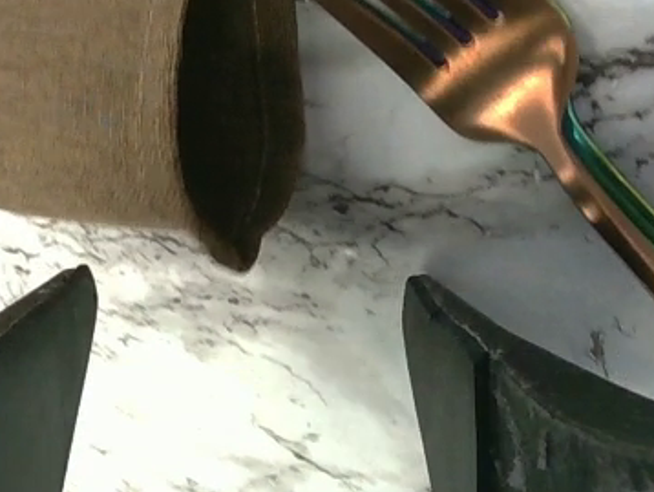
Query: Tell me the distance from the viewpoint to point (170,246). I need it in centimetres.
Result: 18.3 cm.
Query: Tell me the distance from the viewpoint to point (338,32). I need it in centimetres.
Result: 13.3 cm.
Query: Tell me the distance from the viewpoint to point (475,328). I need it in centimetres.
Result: 11.2 cm.
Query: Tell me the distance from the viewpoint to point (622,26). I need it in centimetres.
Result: 11.2 cm.
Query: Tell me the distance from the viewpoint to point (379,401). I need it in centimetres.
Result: 17.6 cm.
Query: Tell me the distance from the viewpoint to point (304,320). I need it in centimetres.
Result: 17.4 cm.
